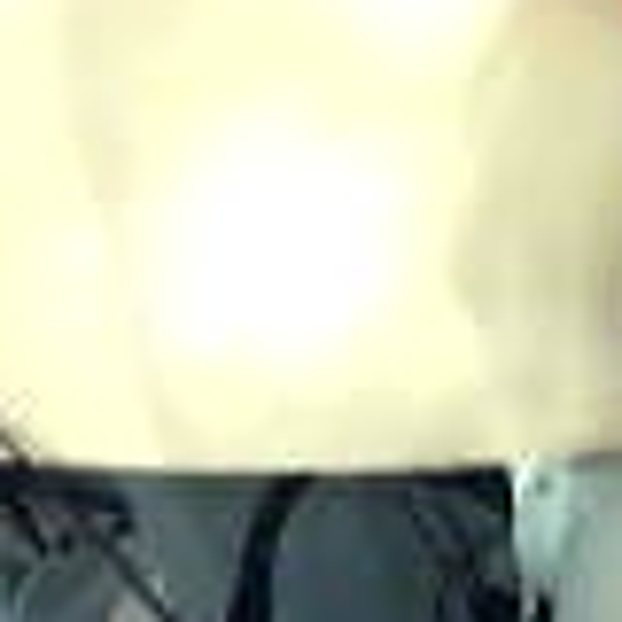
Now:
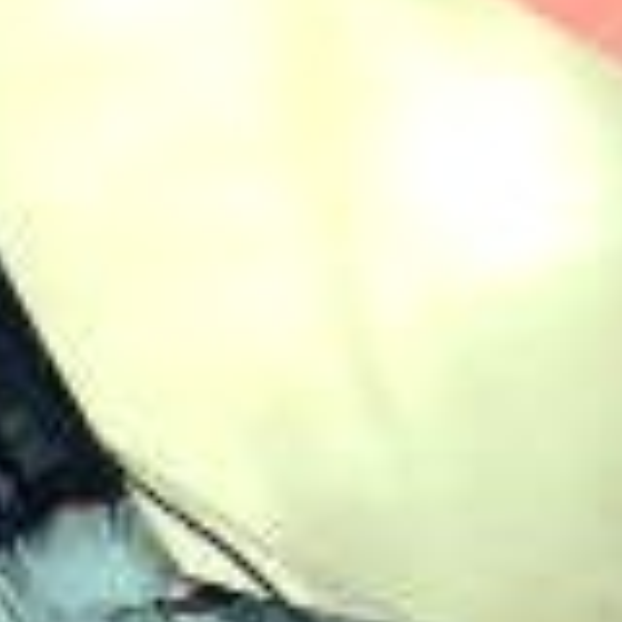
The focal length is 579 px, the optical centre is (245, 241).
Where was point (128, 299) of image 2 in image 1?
out of view
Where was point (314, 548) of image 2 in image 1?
[34, 368]
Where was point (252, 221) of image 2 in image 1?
[35, 18]
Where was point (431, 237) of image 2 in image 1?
[163, 21]
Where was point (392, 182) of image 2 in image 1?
out of view
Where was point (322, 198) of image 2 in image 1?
out of view
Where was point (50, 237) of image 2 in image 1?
out of view
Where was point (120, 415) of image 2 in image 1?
out of view
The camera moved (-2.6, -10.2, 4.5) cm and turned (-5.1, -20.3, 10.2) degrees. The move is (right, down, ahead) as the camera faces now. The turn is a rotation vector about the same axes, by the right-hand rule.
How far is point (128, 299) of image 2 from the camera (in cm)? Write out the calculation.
Match in image 1: out of view, so can't triangulate
Depth by eye ≈ 27.2 cm
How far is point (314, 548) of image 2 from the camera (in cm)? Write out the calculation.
Match in image 1: (34, 368)
Lens distortion: too large to triangulate
Depth by eye ≈ 26.1 cm
